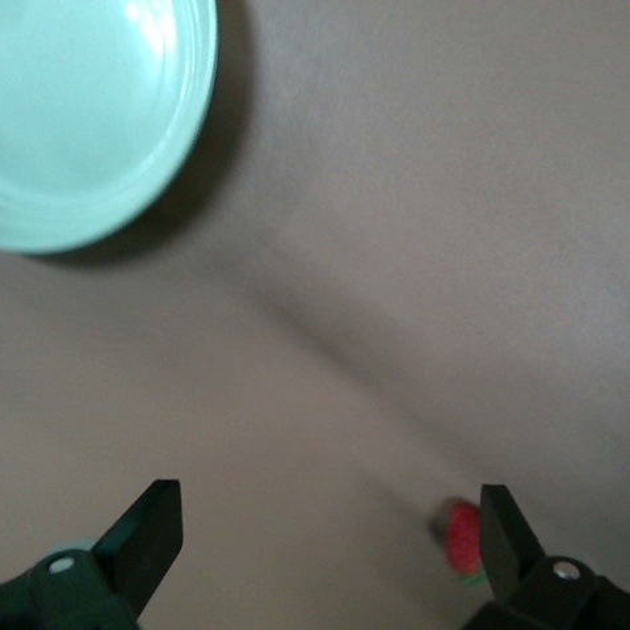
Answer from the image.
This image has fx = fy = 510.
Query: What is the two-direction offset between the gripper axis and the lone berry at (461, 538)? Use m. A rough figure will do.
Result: The in-plane displacement from the gripper axis to the lone berry at (461, 538) amounts to 0.06 m right and 0.06 m down.
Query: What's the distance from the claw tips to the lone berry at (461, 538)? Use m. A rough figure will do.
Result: The distance from the fingertips to the lone berry at (461, 538) is 0.12 m.
